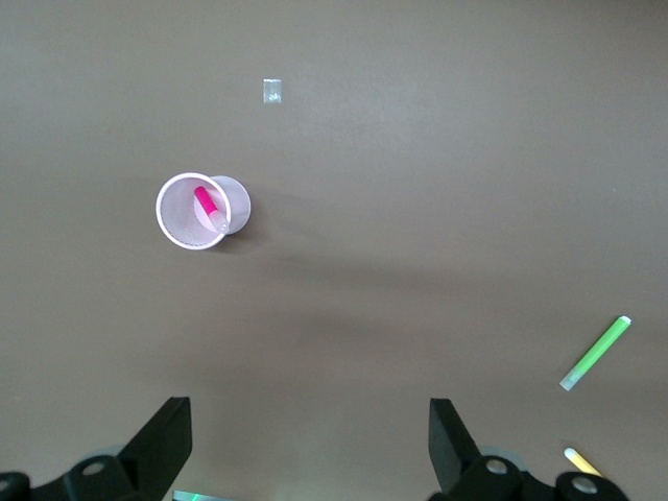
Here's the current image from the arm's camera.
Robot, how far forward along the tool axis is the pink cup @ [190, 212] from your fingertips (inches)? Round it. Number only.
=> 15
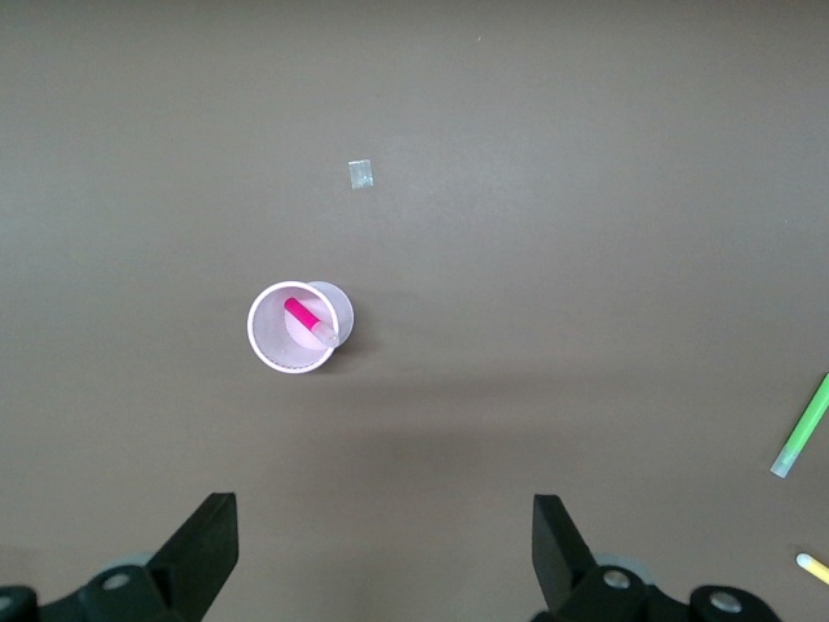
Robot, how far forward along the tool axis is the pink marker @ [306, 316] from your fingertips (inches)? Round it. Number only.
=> 14
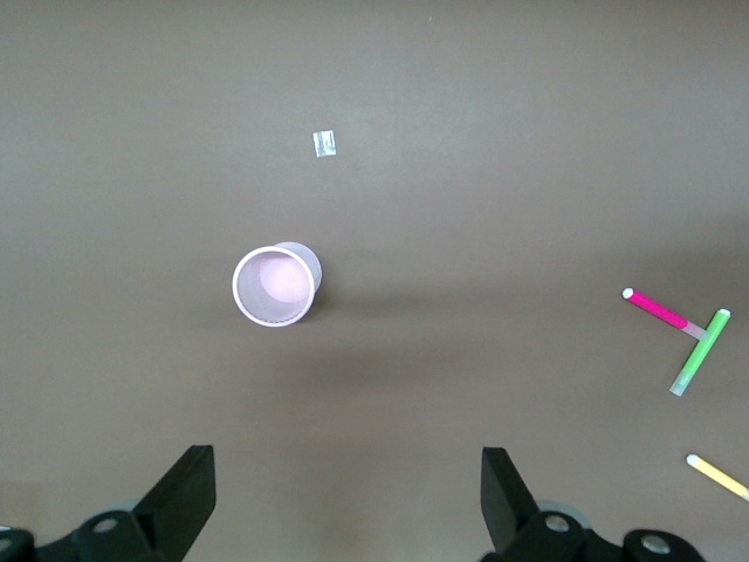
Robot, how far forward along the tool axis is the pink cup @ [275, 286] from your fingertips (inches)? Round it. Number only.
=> 17
